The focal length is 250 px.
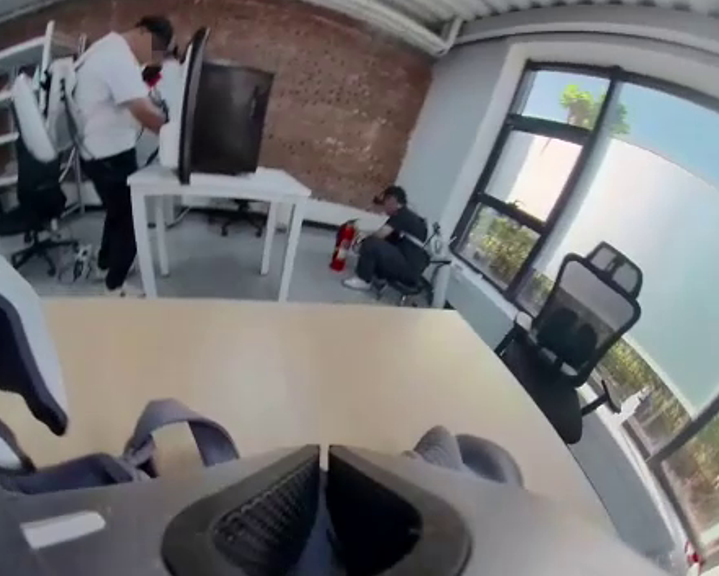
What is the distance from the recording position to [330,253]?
2554 millimetres

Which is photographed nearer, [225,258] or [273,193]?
[273,193]

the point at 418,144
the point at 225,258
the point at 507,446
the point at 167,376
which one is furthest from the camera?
the point at 418,144

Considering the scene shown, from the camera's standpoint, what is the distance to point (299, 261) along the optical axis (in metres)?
2.192

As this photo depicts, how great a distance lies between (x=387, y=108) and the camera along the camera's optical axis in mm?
2664

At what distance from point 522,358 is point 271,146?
2.973 metres

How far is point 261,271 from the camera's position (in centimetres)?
180.3

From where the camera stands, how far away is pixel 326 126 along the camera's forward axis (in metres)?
2.590

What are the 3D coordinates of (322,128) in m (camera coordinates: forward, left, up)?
(2.579, 0.379, 1.820)

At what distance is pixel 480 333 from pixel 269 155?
110.21 inches

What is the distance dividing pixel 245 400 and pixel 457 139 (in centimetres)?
286.6

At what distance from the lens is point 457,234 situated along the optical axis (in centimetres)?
261.2

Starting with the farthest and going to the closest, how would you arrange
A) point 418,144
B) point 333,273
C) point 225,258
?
point 418,144, point 333,273, point 225,258

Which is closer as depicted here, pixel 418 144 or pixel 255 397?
pixel 255 397

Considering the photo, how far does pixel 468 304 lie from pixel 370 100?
245.9cm

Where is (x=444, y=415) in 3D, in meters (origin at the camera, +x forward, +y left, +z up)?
(0.274, -0.109, -0.154)

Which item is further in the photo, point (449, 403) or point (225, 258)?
point (225, 258)

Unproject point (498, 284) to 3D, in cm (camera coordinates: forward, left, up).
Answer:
(215.9, -127.3, 5.7)

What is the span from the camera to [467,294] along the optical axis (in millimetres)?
2129

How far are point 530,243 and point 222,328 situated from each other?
2373 millimetres

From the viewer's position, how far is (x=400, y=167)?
10.277 feet

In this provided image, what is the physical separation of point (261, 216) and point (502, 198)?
2.489 m

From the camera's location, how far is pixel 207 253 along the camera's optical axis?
1.845 m
